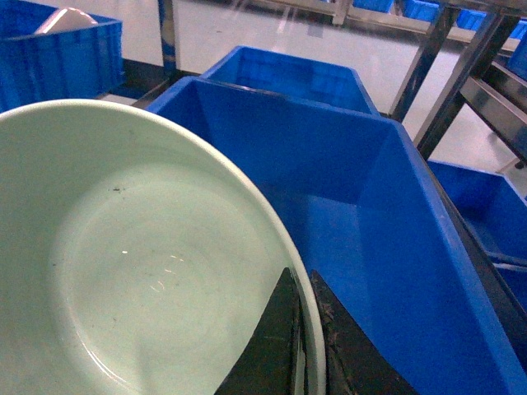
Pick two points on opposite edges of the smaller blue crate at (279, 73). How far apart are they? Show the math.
True size ≈ 33.5 cm
Edge pixels: (220, 61), (367, 92)
Size in pixels = √((367 - 220)² + (92 - 61)²) = 150 px
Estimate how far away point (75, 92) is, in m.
0.74
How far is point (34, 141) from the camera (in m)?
0.09
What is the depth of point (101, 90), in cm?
84.0
